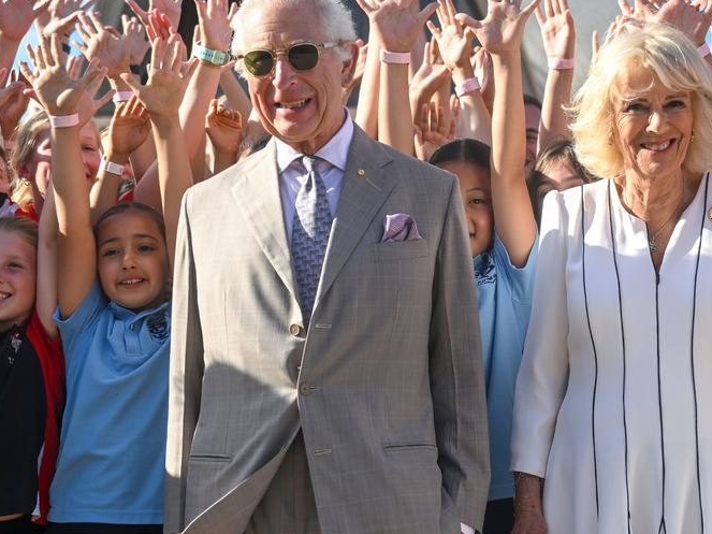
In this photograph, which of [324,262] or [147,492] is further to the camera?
[147,492]

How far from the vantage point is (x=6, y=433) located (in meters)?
2.86

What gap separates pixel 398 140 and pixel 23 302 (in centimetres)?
120

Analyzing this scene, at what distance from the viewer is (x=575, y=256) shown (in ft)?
8.12

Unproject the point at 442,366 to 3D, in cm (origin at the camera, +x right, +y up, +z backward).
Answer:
(19, -21, -224)

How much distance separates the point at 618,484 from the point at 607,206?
0.65 meters

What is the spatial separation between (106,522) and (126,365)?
416 millimetres

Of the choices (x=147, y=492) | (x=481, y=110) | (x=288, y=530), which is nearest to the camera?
(x=288, y=530)

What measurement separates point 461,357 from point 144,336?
43.0 inches

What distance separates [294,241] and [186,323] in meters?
0.31

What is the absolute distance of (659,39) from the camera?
93.6 inches

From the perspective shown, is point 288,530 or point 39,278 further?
point 39,278

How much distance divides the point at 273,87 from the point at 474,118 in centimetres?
171

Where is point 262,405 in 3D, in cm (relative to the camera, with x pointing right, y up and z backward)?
(-19, -28, -212)

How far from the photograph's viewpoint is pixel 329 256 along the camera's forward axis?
6.92ft

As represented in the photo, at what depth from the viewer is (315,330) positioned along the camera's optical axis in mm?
2075

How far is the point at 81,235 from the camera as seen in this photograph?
299 cm

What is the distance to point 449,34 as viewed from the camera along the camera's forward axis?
389 centimetres

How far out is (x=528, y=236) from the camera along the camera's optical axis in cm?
286

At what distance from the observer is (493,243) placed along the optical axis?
3.06 m

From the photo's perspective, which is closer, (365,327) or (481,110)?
(365,327)

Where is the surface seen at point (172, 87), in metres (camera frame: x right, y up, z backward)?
(-0.54, 0.53, -3.04)

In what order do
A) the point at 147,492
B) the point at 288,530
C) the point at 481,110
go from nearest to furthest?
the point at 288,530
the point at 147,492
the point at 481,110
